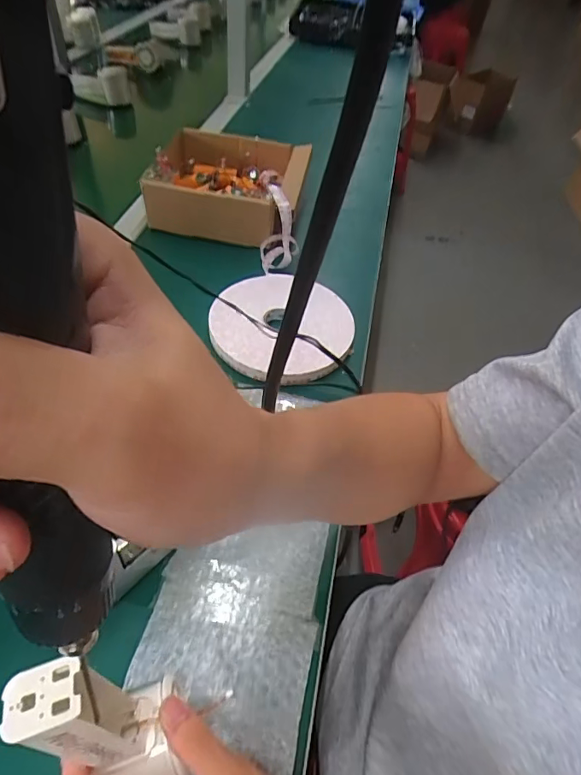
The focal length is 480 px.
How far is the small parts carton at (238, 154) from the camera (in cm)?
72.4
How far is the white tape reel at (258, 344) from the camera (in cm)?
57.2
